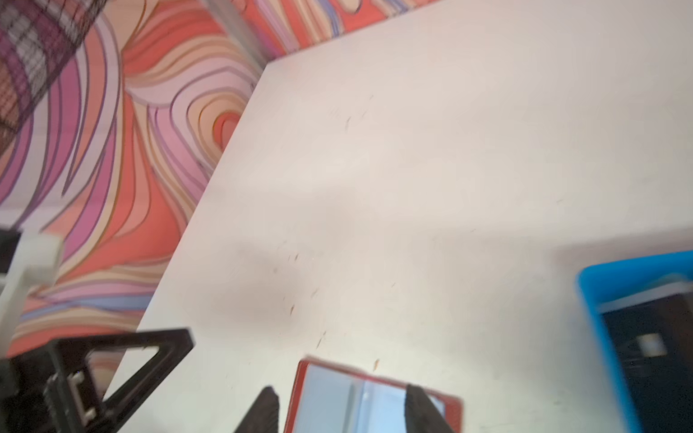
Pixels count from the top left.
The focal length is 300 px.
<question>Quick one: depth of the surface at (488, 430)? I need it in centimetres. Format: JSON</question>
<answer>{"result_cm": 21}</answer>
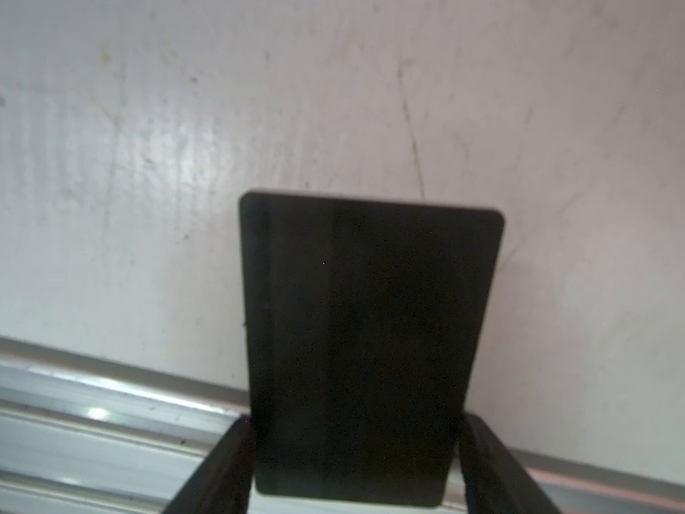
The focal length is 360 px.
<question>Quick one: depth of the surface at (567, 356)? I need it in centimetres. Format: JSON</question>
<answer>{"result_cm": 8}</answer>
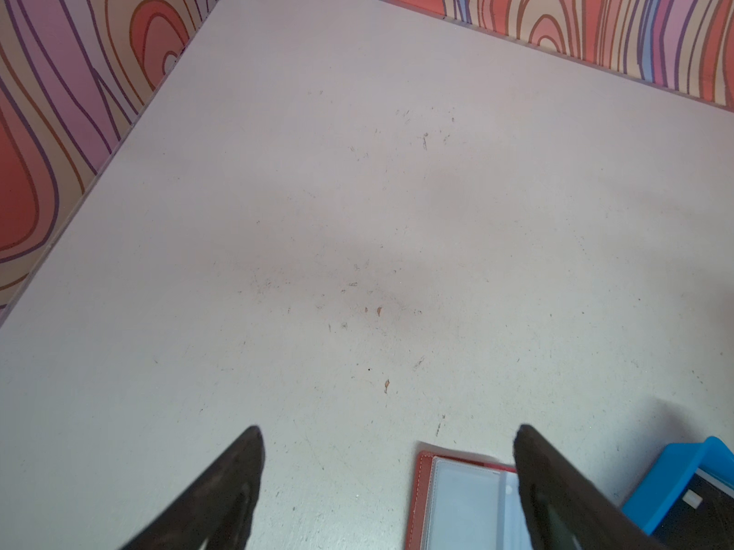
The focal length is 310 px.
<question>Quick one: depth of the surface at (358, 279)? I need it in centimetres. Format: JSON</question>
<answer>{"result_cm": 31}</answer>
